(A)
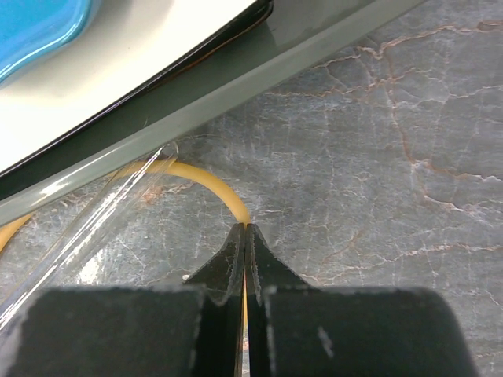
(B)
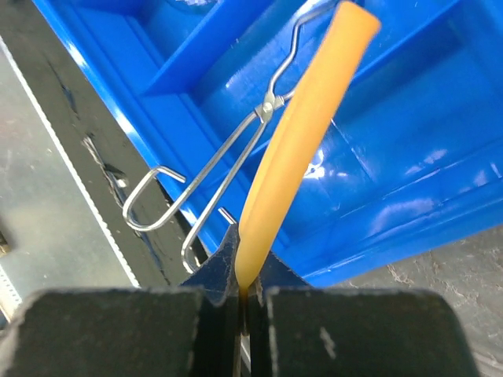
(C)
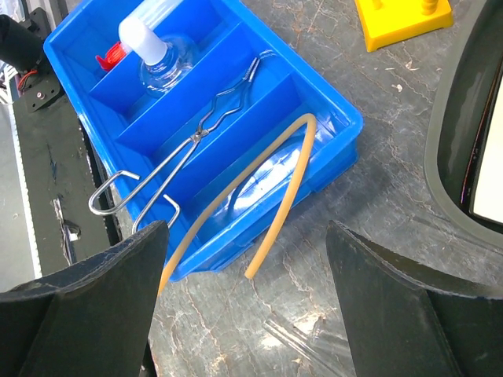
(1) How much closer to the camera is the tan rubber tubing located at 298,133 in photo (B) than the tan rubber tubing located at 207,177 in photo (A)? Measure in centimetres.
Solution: 10.9 cm
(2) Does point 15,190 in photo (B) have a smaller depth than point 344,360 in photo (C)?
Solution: No
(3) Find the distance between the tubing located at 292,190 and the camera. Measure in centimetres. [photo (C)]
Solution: 22.1 cm
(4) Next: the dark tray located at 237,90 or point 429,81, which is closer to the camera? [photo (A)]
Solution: The dark tray located at 237,90
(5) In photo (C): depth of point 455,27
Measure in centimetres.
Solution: 29.3 cm
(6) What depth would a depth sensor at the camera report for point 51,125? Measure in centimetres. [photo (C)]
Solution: 45.7 cm
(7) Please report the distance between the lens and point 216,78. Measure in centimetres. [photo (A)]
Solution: 15.5 cm
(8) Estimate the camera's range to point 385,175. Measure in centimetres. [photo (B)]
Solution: 22.4 cm
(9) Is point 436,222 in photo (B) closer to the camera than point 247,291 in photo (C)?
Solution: Yes
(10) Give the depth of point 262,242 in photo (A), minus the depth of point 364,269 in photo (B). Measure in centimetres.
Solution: -5.6 cm
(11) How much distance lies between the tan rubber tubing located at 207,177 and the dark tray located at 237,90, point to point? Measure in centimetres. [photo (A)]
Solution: 7.3 cm
